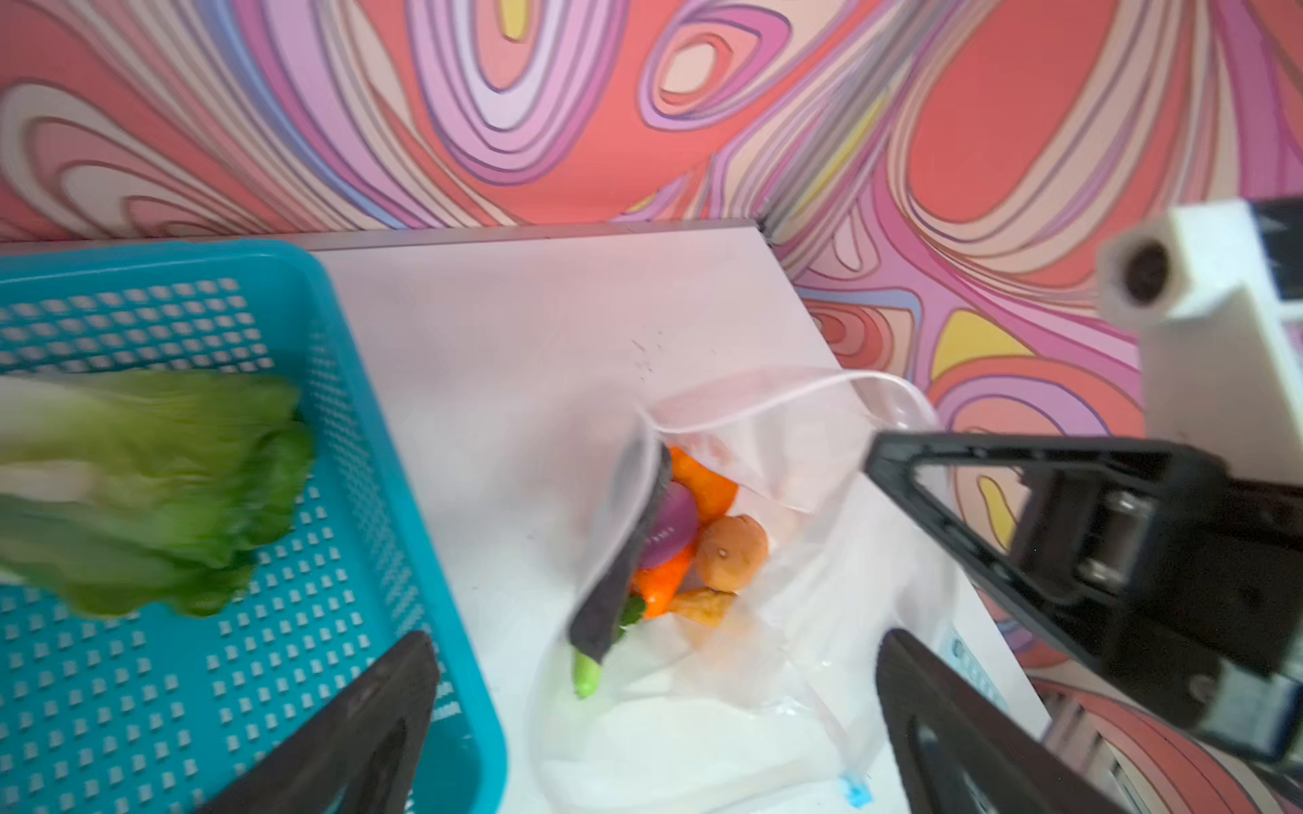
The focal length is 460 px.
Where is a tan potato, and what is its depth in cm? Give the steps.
Pixel: (730, 553)
Opposite edges: (697, 544), (764, 561)
Apparent span = sqrt((764 - 697)^2 + (561 - 544)^2) = 69 px
True span: about 5.8 cm
Distance from the camera = focal length * true span / apparent span = 460 * 5.8 / 69 = 38.7 cm
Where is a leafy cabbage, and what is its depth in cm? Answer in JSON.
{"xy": [156, 486], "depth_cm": 23.3}
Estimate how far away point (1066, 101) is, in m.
0.456
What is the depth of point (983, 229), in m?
0.535
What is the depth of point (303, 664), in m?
0.291
